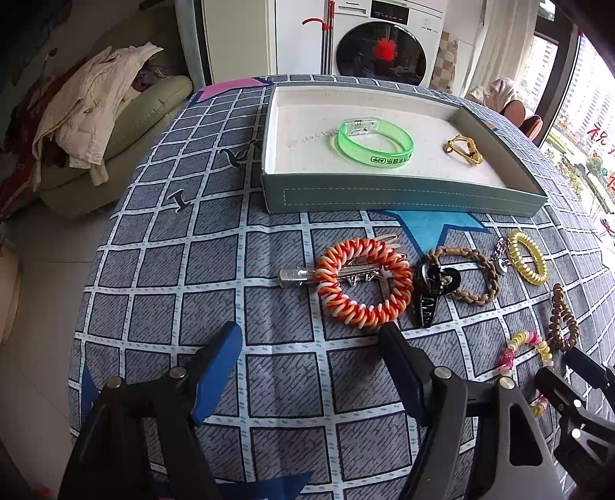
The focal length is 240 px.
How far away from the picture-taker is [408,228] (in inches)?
6.33

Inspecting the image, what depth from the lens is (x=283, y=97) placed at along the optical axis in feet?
0.841

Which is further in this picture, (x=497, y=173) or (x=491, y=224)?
(x=497, y=173)

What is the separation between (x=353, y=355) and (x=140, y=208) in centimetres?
21.2

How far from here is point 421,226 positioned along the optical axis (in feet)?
0.532

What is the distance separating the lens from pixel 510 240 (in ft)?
0.509

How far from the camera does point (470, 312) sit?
128mm

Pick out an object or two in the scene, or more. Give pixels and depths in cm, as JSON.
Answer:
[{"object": "silver hair clip", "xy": [294, 274], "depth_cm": 13.4}]

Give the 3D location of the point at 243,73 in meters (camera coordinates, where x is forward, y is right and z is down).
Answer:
(0.743, -0.281, -0.808)

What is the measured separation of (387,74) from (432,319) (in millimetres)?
1393

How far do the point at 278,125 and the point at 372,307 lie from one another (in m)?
0.220

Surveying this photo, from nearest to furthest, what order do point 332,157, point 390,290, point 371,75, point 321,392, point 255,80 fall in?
point 321,392
point 390,290
point 332,157
point 255,80
point 371,75

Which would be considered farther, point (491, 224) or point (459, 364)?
point (491, 224)

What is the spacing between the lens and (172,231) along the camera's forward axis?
0.525ft

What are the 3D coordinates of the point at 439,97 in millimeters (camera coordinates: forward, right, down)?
(356, 274, -351)

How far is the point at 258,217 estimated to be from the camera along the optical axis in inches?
6.37

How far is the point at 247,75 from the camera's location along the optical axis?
0.757 meters

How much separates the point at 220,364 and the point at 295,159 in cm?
17.5
